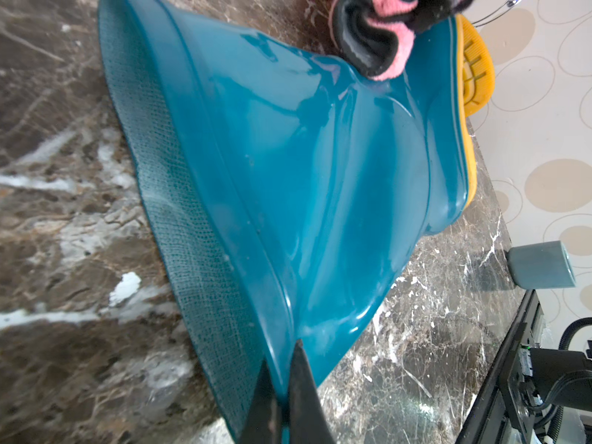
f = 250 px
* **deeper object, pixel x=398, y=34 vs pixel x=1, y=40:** Pixel x=398, y=34
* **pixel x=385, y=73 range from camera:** 210 millimeters
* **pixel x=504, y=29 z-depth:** 600 millimeters
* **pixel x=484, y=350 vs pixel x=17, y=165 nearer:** Pixel x=17, y=165
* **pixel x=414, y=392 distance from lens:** 201 millimeters
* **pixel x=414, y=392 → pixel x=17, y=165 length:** 266 millimeters
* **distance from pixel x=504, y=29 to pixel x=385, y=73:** 637 millimeters
